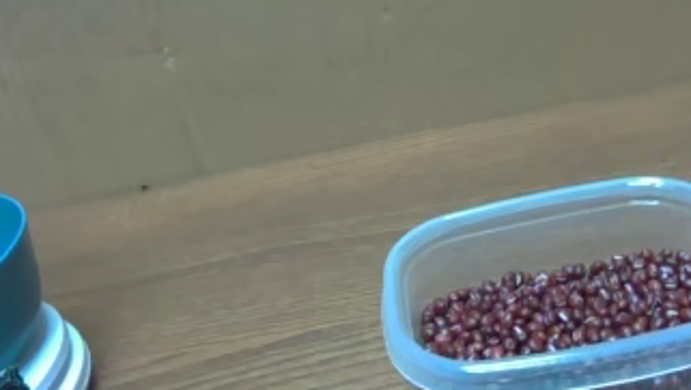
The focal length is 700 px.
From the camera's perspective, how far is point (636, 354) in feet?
0.810

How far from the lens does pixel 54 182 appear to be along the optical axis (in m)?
0.663

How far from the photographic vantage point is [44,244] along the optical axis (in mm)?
605

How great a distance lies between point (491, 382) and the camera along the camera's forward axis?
0.834ft

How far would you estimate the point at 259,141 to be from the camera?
638 millimetres

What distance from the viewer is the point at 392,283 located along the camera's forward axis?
31.1 centimetres

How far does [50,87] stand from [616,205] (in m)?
0.491

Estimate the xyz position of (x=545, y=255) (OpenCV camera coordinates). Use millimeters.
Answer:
(101, 30, 351)

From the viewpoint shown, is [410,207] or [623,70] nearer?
[410,207]

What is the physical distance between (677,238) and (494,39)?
30.1 cm

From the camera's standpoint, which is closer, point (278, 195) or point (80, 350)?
point (80, 350)

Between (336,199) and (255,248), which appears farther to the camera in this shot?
(336,199)

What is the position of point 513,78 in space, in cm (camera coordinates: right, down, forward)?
(14.8, -10.2, 60.3)

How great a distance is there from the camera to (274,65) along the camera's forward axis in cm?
60.3

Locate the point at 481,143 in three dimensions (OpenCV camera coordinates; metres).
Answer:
(0.114, -0.044, 0.582)

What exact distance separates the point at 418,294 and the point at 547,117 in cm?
31.7

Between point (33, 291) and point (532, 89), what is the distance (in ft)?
1.393

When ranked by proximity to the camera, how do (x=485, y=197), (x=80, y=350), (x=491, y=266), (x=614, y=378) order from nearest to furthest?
1. (x=614, y=378)
2. (x=491, y=266)
3. (x=80, y=350)
4. (x=485, y=197)

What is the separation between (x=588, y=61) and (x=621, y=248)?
296 mm

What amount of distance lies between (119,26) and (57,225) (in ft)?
0.609

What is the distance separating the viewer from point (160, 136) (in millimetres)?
639

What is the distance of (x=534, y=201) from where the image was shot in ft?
1.134

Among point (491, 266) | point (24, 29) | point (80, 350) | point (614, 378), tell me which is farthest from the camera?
point (24, 29)
